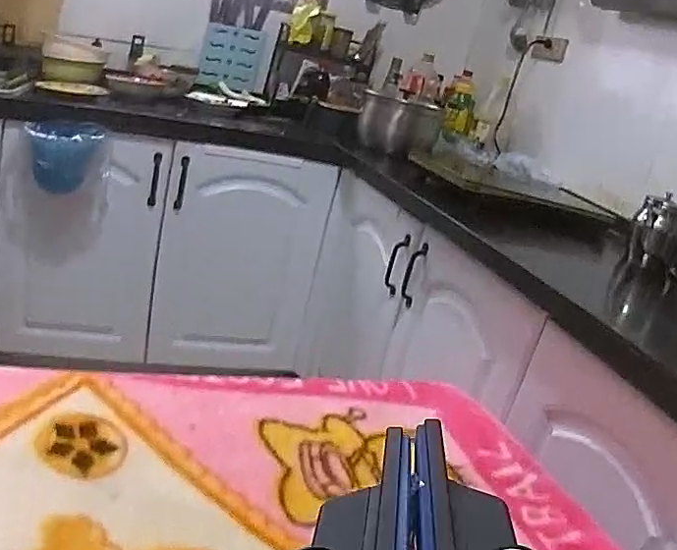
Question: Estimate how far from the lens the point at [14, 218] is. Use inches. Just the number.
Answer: 49.6

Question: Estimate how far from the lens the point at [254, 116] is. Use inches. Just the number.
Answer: 61.3

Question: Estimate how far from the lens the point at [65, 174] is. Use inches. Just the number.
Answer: 46.9

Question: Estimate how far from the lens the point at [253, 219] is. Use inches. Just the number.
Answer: 57.0

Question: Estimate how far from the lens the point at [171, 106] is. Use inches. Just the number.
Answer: 55.5

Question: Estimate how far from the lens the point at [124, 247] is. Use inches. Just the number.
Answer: 54.3

